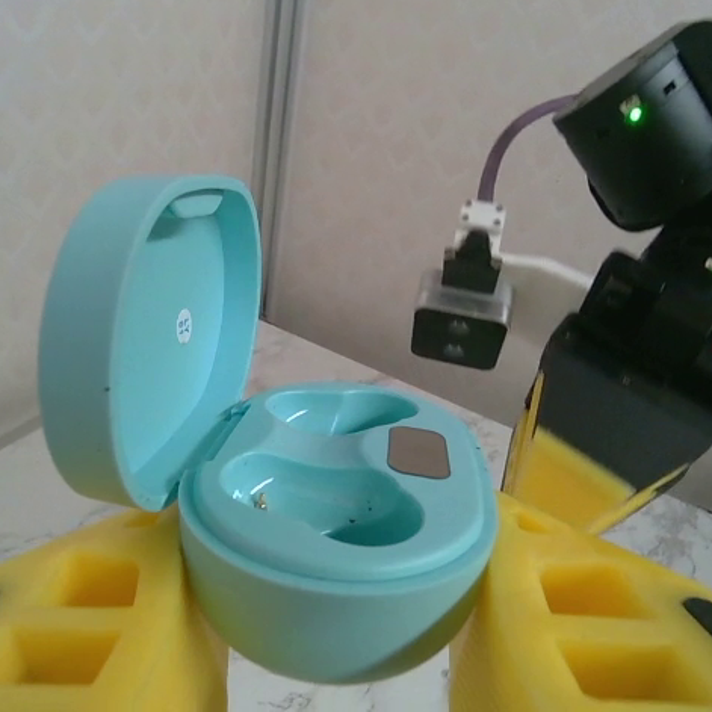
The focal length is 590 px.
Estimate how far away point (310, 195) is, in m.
0.814
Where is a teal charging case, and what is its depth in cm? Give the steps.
Location: (336, 560)
Endpoints: (66, 237), (442, 645)
Span in the image = √((442 − 66)² + (645 − 237)²) = 555 px
Actual span ≈ 5.9 cm
Distance from the camera = focal length × actual span ÷ span in the image = 590 × 5.9 ÷ 555 = 6.3 cm
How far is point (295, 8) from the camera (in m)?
0.707
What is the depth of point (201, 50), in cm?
63.3
